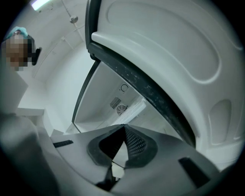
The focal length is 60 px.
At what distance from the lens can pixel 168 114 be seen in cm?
6.4

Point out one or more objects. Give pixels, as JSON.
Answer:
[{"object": "open door", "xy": [172, 57]}]

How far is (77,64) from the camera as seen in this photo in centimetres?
86.4

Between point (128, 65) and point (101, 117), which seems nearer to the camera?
point (128, 65)

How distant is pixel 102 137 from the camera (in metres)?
0.06

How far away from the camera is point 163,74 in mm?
43

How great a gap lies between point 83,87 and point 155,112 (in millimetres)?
377

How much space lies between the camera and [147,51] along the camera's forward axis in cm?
4.6

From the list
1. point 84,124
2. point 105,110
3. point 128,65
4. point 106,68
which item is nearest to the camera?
point 128,65

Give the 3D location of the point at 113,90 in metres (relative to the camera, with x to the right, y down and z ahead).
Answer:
(-0.058, -0.037, 0.356)

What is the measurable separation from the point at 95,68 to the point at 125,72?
124 millimetres

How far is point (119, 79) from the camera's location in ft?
1.00

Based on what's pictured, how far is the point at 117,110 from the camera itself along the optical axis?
38.5 cm

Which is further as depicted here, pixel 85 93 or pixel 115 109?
pixel 115 109

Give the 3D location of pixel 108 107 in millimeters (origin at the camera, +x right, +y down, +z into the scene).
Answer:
(-103, 79, 408)

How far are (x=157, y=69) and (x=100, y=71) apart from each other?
16.2 centimetres

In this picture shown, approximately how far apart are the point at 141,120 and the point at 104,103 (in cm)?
27.3

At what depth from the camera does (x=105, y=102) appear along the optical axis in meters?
0.38
